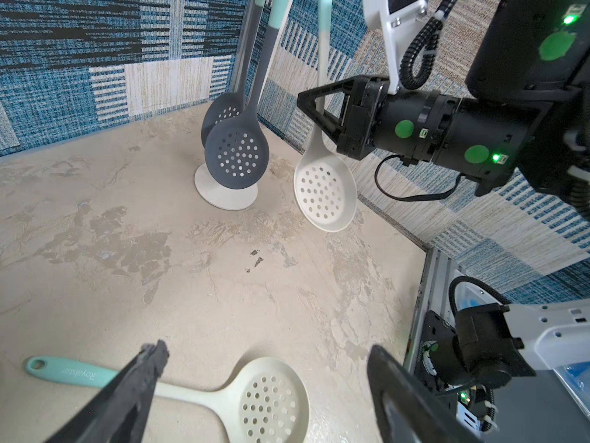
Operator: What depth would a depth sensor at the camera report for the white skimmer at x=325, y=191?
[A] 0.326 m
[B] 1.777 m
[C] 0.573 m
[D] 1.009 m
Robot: A
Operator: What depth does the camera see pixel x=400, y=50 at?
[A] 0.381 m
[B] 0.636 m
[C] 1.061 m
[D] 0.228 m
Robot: D
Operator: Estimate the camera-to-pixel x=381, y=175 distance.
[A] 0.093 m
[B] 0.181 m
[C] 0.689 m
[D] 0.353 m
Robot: C
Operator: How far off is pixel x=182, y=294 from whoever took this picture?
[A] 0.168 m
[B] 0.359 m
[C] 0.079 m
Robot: B
